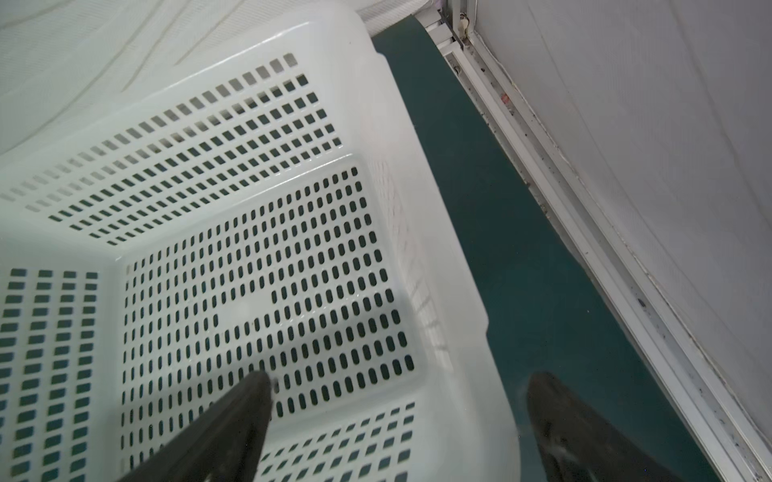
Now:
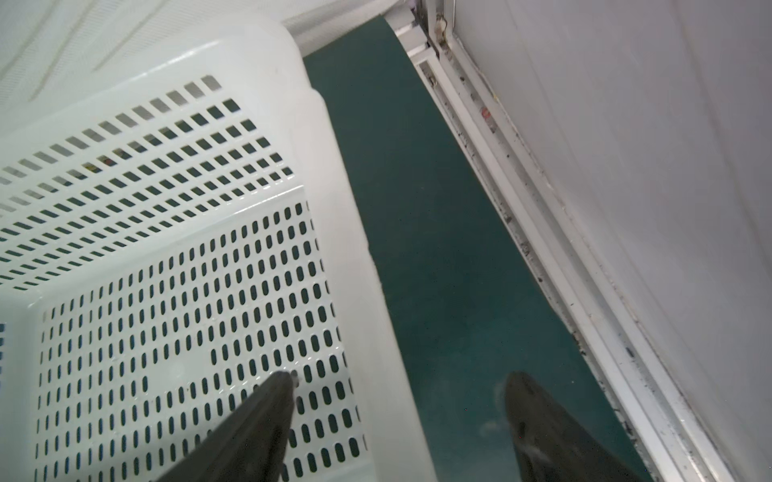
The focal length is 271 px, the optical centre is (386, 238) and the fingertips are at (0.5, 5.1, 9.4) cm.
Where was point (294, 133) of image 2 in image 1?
[360, 97]
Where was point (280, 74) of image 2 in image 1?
[352, 48]
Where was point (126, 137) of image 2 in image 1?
[212, 109]
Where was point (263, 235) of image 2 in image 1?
[314, 198]
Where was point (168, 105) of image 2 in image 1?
[255, 78]
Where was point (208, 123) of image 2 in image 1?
[282, 95]
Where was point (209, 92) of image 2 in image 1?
[287, 68]
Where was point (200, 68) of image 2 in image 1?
[284, 47]
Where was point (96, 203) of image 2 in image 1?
[177, 169]
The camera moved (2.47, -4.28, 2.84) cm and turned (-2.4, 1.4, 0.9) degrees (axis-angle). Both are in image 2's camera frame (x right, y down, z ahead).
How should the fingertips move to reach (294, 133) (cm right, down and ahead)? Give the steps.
Match in image 1: (360, 97)
Lens distortion: small, but non-square pixels can throw off triangulation
Depth by eye: about 11.0 cm
Right of the camera: about -3.7 cm
Down from the camera: about -4.0 cm
Offset = (right, down, depth) - fingertips = (-3.7, -4.0, 11.0) - (0.5, 5.1, 9.4) = (-4.2, -9.1, 1.6) cm
Between the fingers? no
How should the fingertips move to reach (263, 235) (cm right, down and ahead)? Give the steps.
Match in image 1: (314, 198)
Lens distortion: small
Without the rotation = (314, 198) rotated by (2.4, -1.4, -0.9) degrees = (306, 187)
Shift in y = 187 - 235 = -48 px
Pixels from centre = 187 - 238 = -51 px
Depth = (focal length * move down - pixels from centre * move ahead) / shift = (271 * (-4.28) - (-51) * 2.84) / (-48) = (-1159.88 - (-144.84)) / (-48) = -1015.04 / (-48) = 21.1 cm
Right of the camera = (x - centre x) * depth / focal length = (263 - 386) * 21.1 / 271 = -9.6 cm
Down from the camera = (y - centre y) * depth / focal length = (235 - 238) * 21.1 / 271 = -0.2 cm
Offset = (right, down, depth) - fingertips = (-9.6, -0.2, 21.1) - (0.5, 5.1, 9.4) = (-10.1, -5.3, 11.7) cm
Between the fingers? no
